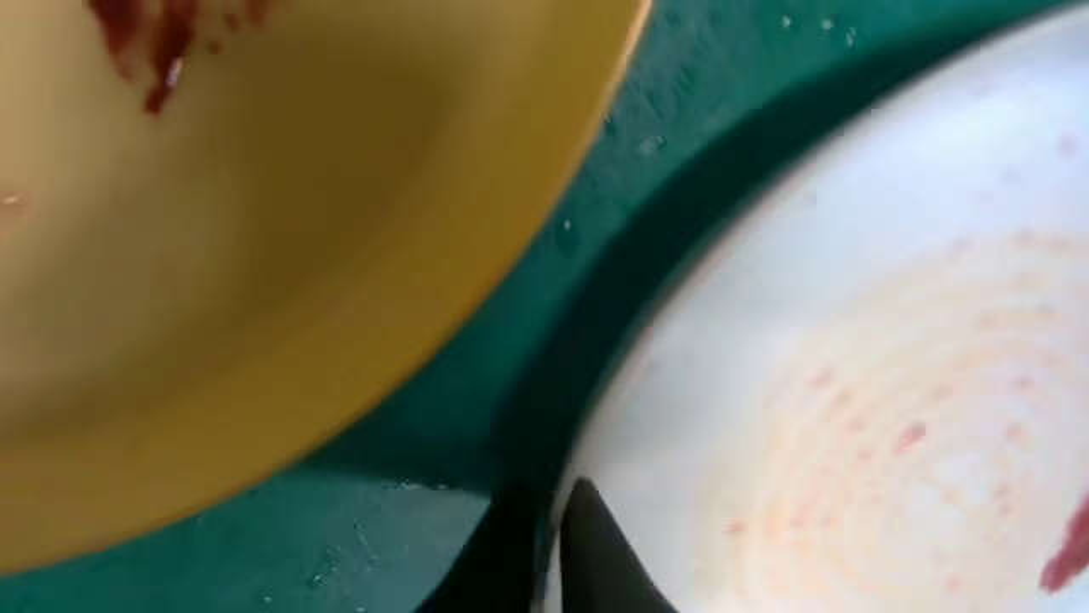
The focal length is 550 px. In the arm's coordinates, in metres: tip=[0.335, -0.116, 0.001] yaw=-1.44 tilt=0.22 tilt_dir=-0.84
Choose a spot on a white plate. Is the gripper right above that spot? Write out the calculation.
White plate: at (851, 343)
Spot straight below the gripper: (536, 482)
Error right in the picture ≈ 0.060 m
Error up in the picture ≈ 0.023 m
Picture right, in the arm's axes = (cos(yaw), sin(yaw)) = (cos(-1.44), sin(-1.44)) = (0.130, -0.991)
Picture up, in the arm's axes = (-sin(yaw), cos(yaw)) = (0.991, 0.130)
Move = error right × picture right + error up × picture up = 0.060 × (0.130, -0.991) + 0.023 × (0.991, 0.130) = (0.031, -0.056) m
Target = tip + move = (0.335, -0.116) + (0.031, -0.056) = (0.366, -0.172) m
Distance to move = √(0.031² + (-0.056)²) = 0.064 m
Lined up (within 0.02 m)? 0.064 ≥ 0.02, so no
